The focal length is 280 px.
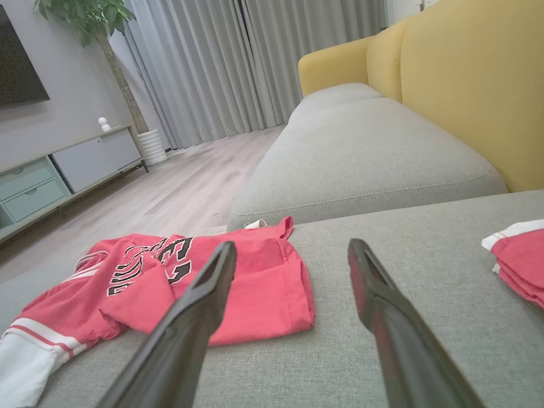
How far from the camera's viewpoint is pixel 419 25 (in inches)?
40.66

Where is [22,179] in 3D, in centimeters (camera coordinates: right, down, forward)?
(-160.4, -15.4, 185.5)

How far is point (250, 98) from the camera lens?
11.711ft

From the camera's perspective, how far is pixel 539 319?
0.550 feet

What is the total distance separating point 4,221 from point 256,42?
2.883 metres

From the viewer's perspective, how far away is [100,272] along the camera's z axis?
1.193 feet

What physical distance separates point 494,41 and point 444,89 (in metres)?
0.277

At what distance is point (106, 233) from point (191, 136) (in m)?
2.451

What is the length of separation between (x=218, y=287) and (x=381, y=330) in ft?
0.160

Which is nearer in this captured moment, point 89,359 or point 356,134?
point 89,359

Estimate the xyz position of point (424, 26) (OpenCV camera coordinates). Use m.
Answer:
(0.526, -0.614, 0.965)

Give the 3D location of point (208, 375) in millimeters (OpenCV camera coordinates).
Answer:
(-47, 126, 197)

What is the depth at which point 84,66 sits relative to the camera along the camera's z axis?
2.897 metres

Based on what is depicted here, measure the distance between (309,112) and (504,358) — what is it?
151.6cm

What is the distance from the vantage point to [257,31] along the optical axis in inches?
127.98

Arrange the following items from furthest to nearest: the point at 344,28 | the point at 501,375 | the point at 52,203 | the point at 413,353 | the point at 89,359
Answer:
the point at 344,28
the point at 52,203
the point at 89,359
the point at 501,375
the point at 413,353

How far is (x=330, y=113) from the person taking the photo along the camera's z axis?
1.207 meters

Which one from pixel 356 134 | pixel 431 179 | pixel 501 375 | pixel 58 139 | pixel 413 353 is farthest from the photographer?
pixel 58 139

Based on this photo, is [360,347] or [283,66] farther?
[283,66]

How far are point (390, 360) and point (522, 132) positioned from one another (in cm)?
57.7

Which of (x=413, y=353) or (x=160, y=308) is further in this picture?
(x=160, y=308)

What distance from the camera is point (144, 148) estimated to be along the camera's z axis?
3.137m

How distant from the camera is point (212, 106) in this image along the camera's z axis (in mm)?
3702
